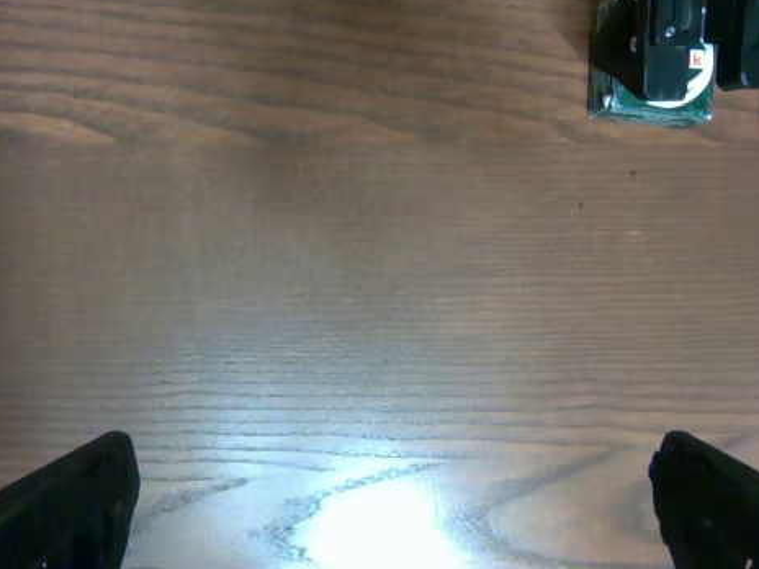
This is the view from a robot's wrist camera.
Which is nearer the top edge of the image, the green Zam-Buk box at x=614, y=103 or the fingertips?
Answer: the green Zam-Buk box at x=614, y=103
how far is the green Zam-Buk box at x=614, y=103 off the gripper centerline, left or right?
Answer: 12.2 cm right
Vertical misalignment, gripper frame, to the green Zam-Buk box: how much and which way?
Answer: 3.0 cm up
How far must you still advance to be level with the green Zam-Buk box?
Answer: 23.1 cm
